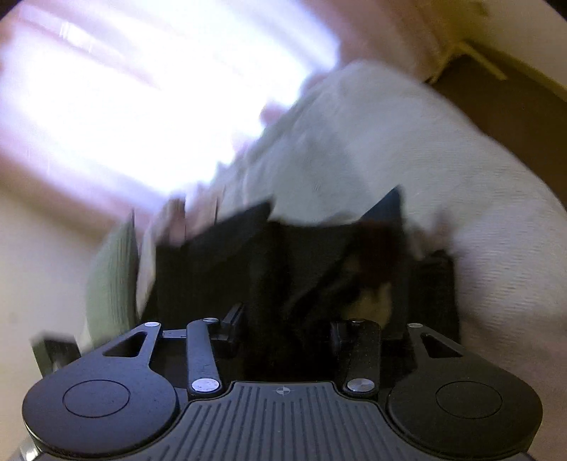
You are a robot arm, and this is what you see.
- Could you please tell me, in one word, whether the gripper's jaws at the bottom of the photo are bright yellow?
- Black
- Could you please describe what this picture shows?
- A wrist or gripper camera looks past two dark jaws at a bundle of dark fabric lying on a pale, blurry cloth surface, with a greenish cushion-like shape at the left.
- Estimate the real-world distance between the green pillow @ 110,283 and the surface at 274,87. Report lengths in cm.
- 108.7 cm.
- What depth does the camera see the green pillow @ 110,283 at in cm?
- 60.3 cm.
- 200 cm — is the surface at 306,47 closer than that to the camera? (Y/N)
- Y.
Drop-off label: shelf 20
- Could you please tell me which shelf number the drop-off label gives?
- Shelf 20
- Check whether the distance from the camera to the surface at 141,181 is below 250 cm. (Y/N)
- Y.
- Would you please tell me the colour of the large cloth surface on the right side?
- Light grey
